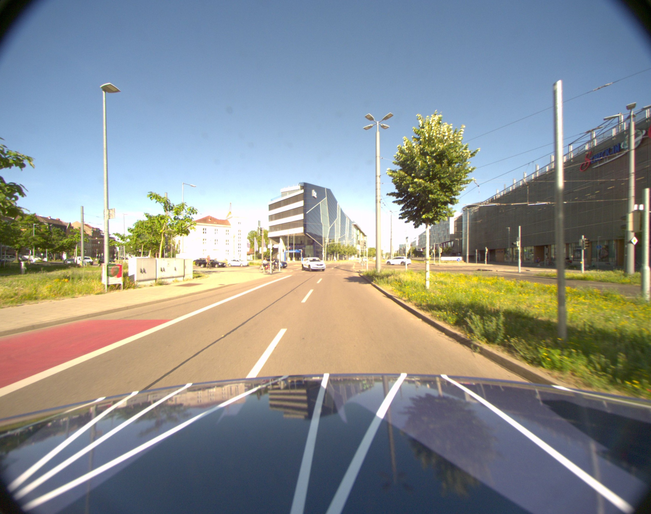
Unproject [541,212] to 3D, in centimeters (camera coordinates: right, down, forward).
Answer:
(5227, -1128, 5554)

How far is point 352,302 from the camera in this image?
8707 mm

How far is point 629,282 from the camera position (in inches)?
505

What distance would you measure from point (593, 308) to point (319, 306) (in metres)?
8.43

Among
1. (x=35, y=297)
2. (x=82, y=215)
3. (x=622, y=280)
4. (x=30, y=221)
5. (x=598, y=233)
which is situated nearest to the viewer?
(x=35, y=297)

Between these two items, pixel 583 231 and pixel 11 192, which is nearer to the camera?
pixel 11 192

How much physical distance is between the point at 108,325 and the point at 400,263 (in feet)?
134

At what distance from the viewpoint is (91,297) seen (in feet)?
28.9

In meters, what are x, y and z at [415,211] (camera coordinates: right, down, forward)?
(3.43, -1.86, 8.84)

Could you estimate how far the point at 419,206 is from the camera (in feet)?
27.7

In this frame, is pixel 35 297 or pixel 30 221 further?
pixel 30 221

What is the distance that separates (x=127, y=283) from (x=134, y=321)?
6431 millimetres

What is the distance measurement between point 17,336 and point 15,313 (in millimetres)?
2621

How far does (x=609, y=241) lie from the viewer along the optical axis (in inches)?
1548

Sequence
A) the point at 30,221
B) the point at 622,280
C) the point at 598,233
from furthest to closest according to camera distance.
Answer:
the point at 30,221 > the point at 598,233 > the point at 622,280

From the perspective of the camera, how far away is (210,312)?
716 cm

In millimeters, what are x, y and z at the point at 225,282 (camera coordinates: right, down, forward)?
(-6704, 1533, 15209)

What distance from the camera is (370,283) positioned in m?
13.9

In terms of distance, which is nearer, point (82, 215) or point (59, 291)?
point (59, 291)

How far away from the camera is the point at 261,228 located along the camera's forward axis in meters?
34.0

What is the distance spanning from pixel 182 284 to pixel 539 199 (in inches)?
3030

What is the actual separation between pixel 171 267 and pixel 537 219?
76.8 m

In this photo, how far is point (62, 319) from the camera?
6262 mm
